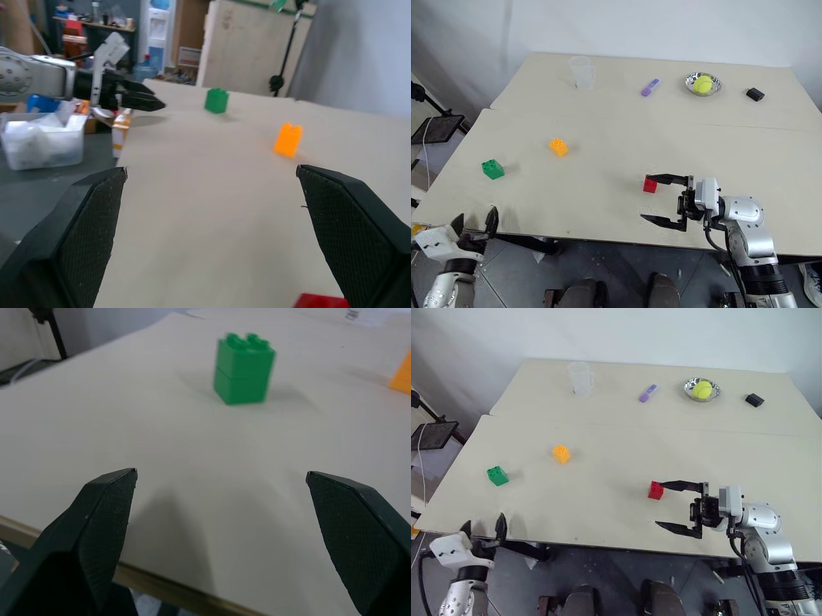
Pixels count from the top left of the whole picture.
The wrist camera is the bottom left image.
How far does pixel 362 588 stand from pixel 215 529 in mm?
56

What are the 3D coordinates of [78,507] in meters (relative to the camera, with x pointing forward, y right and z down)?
(0.066, -0.033, 0.012)

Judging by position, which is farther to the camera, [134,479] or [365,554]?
[134,479]

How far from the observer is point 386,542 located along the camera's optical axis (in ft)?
0.198

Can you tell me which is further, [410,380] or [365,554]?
[410,380]

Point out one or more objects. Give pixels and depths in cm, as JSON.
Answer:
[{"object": "green cube", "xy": [244, 369], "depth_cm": 18.2}]

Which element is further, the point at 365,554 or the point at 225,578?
the point at 225,578

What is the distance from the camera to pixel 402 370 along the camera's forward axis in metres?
0.225

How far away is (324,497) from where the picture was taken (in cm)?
9.0

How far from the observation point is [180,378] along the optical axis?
226 mm

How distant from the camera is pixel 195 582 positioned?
0.091 m

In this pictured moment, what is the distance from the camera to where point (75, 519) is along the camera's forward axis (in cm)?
6.2

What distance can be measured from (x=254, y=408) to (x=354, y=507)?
13.4 centimetres

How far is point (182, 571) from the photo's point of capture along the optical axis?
93 millimetres

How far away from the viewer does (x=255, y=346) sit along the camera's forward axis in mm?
182

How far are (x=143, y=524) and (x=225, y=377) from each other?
5.14 inches

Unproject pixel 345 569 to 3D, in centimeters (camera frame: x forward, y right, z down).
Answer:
(7.5, 4.2, 3.2)

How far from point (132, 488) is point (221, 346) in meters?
0.141
